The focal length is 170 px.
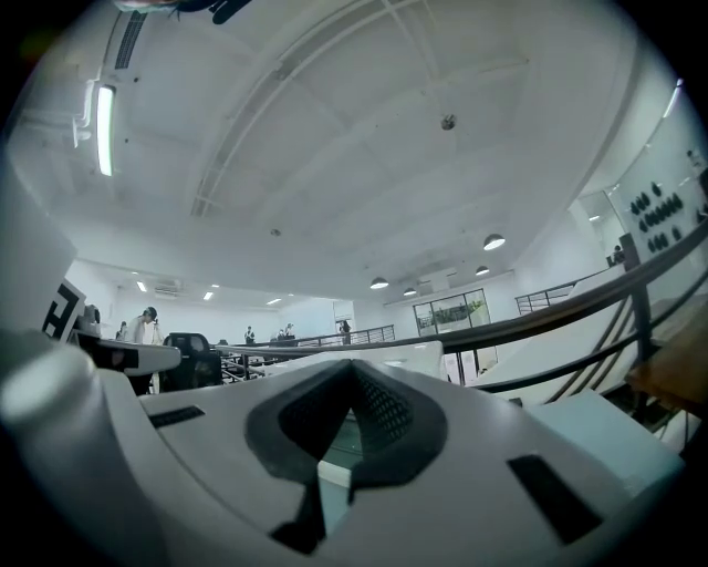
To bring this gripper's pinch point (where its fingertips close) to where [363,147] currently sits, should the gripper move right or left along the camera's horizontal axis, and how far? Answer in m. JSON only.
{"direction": "right", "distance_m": 0.124}

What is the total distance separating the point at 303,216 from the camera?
324.2 cm

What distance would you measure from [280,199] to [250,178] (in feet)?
2.176

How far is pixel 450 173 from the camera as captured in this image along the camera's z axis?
8.270 ft

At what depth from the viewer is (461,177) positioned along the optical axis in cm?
257.1

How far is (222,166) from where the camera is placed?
174.9 centimetres

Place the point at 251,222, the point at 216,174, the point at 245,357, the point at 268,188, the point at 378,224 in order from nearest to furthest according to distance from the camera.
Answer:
the point at 245,357 → the point at 216,174 → the point at 268,188 → the point at 251,222 → the point at 378,224

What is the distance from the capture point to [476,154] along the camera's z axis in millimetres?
2103

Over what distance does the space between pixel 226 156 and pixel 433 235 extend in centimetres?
457.3

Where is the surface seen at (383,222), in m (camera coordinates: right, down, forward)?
(0.634, -1.351, 3.676)

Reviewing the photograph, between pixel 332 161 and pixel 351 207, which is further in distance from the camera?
pixel 351 207

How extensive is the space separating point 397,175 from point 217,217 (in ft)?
11.360

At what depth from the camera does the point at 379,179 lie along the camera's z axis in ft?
8.881

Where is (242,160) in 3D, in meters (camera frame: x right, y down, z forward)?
(-1.659, -1.781, 1.858)

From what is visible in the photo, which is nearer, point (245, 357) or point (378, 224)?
point (245, 357)

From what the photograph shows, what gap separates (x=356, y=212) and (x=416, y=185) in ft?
4.278

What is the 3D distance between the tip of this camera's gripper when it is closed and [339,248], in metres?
4.368

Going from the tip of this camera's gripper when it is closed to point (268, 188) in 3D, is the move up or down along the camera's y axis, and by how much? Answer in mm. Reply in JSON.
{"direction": "up", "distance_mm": 1647}

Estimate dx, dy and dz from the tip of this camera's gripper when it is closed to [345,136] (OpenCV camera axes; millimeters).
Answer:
(-134, -2096, 1824)

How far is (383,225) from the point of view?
12.360 feet

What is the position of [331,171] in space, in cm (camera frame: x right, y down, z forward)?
(-39.8, -180.1, 243.5)

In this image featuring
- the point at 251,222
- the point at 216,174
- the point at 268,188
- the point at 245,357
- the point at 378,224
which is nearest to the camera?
the point at 245,357

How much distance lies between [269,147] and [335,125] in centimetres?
98.1

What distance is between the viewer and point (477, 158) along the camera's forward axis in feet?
7.120

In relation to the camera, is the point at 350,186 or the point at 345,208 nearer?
the point at 350,186

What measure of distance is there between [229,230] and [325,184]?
2082 mm

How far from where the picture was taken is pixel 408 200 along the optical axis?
10.374 ft
